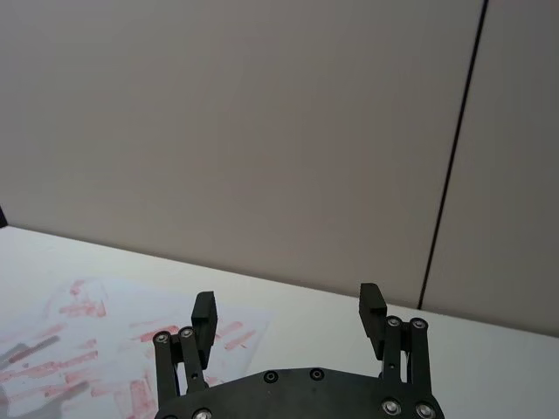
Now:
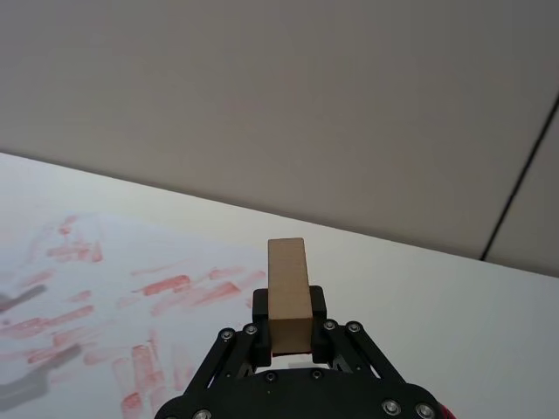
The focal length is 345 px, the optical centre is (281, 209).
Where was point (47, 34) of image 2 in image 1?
[75, 138]
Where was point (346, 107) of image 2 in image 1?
[301, 191]
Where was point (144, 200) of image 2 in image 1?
[142, 266]
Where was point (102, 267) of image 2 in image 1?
[106, 320]
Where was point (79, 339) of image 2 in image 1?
[87, 377]
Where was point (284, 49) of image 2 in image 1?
[254, 150]
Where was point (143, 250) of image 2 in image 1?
[141, 305]
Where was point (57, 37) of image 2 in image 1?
[82, 141]
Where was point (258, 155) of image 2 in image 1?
[236, 228]
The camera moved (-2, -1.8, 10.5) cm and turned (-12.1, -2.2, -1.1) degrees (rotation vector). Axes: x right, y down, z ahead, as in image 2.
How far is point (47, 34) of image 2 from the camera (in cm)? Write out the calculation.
Same point in image 1: (75, 138)
Lens distortion: small
Corrected for the turn = (75, 138) rotated by (12.1, 2.2, 1.1) degrees = (81, 56)
Disparity in x = 81 − 47 = 34 px
Pixels from centre = 81 − 281 = -200 px
Depth = (focal length × move right − pixels from centre × move ahead) / disparity = (345 × (-2) − (-200) × 10.5) / 34 = (-690 − (-2100)) / 34 = 1410 / 34 = 41.5 cm
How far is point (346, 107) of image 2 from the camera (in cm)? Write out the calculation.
Same point in image 1: (301, 191)
Lens distortion: small
Corrected for the turn = (301, 191) rotated by (12.1, 2.2, 1.1) degrees = (316, 116)
Disparity in x = 316 − 346 = -30 px
Pixels from centre = 316 − 281 = 35 px
Depth = (focal length × move right − pixels from centre × move ahead) / disparity = (345 × (-2) − 35 × 10.5) / (-30) = (-690 − 367.5) / (-30) = -1057.5 / (-30) = 35.2 cm
